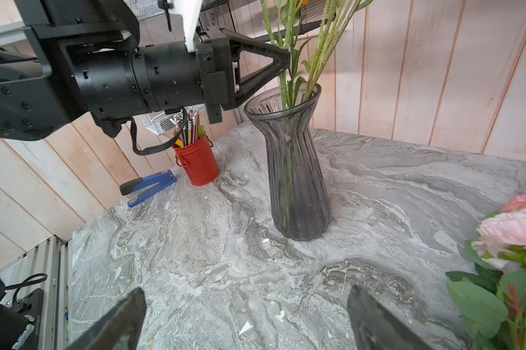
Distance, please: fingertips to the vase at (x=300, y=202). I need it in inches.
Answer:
8.1 inches
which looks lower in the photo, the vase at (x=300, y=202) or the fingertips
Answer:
the fingertips
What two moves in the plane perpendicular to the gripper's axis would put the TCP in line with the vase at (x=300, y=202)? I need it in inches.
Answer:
right: 2.7 inches, down: 2.5 inches
